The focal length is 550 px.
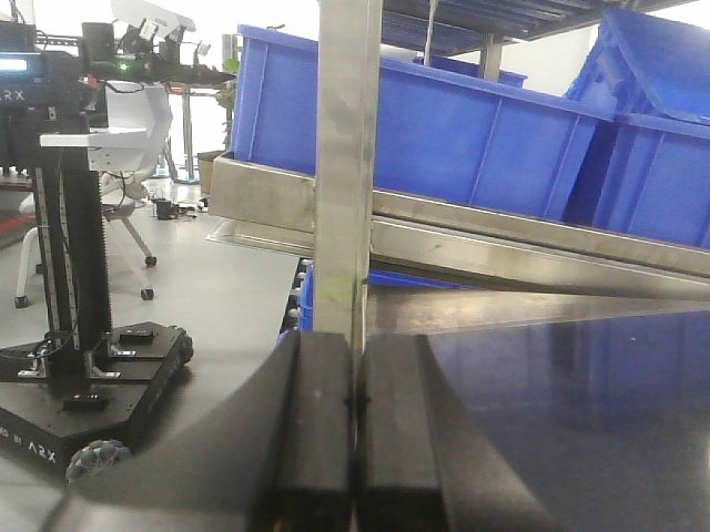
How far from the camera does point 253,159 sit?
2.292 feet

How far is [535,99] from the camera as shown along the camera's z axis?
0.669 meters

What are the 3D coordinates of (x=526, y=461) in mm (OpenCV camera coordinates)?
(111, 134, 333)

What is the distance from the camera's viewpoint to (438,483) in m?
0.069

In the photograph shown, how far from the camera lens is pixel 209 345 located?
2041 millimetres

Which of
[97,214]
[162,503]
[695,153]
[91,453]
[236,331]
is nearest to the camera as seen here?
[162,503]

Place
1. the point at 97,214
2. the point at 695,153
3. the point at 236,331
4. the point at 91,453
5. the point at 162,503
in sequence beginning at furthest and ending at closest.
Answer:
1. the point at 236,331
2. the point at 97,214
3. the point at 91,453
4. the point at 695,153
5. the point at 162,503

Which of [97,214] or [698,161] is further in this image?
[97,214]

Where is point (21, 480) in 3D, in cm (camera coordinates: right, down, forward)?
(-73.5, 55.1, 125.9)

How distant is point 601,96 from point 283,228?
49.6 cm

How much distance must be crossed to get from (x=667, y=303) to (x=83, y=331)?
1.434m

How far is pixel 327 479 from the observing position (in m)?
0.073

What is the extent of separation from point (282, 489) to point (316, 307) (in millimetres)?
506

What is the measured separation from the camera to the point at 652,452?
35.4cm

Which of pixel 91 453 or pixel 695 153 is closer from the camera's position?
pixel 695 153

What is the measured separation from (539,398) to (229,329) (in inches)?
74.63

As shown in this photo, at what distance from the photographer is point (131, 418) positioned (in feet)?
4.202

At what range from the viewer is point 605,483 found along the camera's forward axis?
31.9 cm

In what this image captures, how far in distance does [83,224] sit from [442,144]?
1.134 m

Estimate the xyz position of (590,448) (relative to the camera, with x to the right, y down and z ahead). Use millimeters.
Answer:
(159, 134, 353)

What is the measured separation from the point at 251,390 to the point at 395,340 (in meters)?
0.030

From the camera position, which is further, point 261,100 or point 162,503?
point 261,100

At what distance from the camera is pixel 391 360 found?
0.099 m
